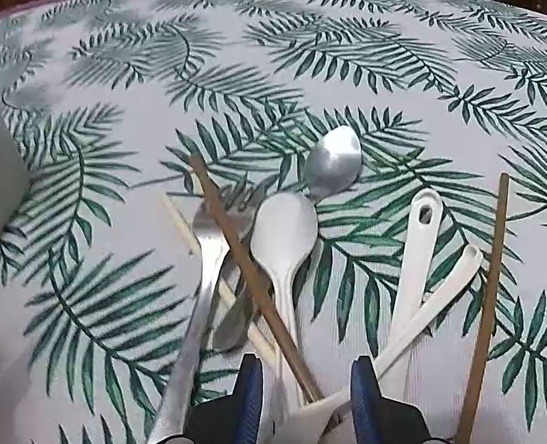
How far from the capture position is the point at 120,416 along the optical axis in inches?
5.59

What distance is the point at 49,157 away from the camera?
10.47 inches

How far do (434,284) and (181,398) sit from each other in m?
0.117

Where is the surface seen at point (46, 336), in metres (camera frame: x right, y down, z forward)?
(-0.105, 0.049, 0.168)

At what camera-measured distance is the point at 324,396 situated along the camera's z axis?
0.475ft

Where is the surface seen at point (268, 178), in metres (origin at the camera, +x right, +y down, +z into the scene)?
(-0.003, -0.024, 0.231)

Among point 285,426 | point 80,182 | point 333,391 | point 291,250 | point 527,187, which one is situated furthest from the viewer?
point 80,182

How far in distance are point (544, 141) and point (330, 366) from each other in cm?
23.0

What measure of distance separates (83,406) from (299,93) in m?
0.244

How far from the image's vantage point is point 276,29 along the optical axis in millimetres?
399

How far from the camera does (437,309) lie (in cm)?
16.7

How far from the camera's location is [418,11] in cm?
44.5

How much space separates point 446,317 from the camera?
164 mm

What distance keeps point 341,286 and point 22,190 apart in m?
0.203

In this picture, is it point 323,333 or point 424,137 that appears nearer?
point 323,333

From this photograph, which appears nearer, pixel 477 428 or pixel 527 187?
pixel 477 428

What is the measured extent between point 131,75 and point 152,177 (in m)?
0.155

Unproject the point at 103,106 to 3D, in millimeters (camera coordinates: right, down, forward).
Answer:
(-135, -93, 308)

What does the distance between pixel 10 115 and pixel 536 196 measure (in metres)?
0.419

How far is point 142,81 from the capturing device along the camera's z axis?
1.084 feet

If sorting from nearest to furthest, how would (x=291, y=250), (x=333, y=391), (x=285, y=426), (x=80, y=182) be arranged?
1. (x=285, y=426)
2. (x=333, y=391)
3. (x=291, y=250)
4. (x=80, y=182)

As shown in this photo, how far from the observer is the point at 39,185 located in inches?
9.67

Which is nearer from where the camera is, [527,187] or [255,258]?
[255,258]
